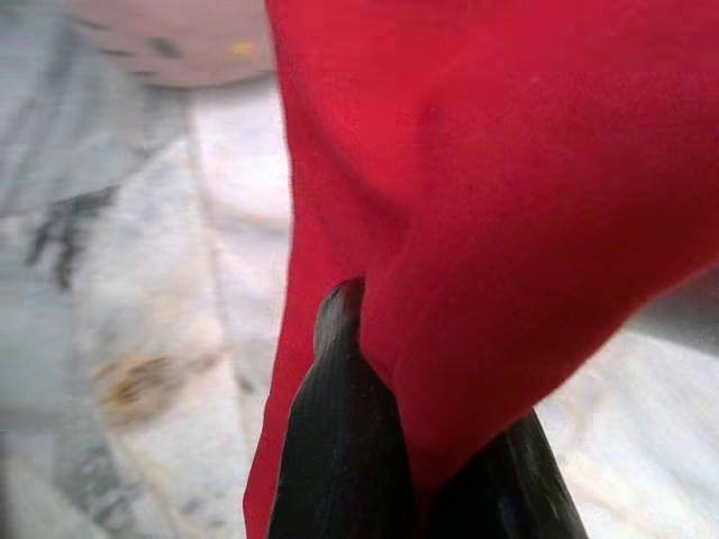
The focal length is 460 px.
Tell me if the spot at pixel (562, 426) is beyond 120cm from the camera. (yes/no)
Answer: No.
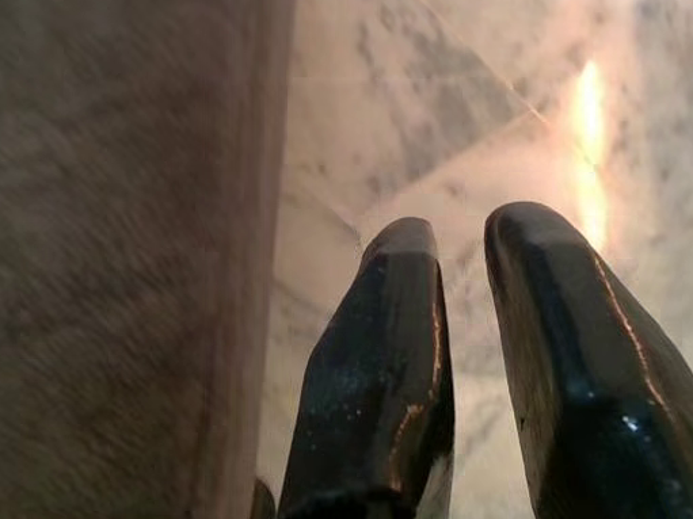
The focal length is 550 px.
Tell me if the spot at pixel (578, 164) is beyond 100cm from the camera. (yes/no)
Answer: No.
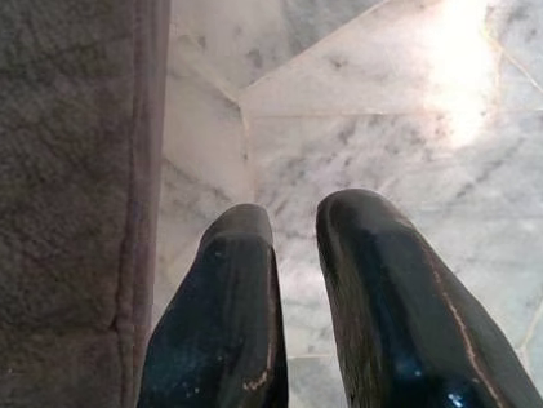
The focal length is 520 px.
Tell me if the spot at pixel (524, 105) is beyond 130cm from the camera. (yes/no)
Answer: No.
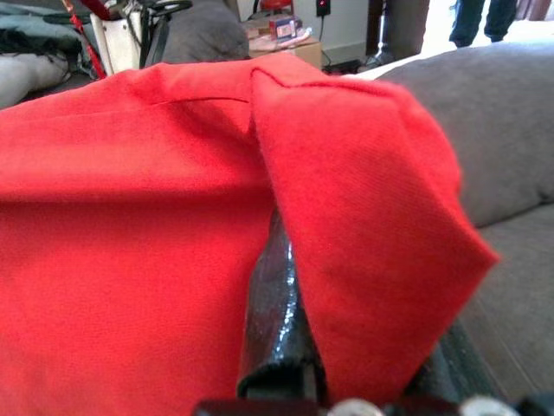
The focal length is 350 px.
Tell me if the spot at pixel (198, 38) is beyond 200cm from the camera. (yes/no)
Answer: No.
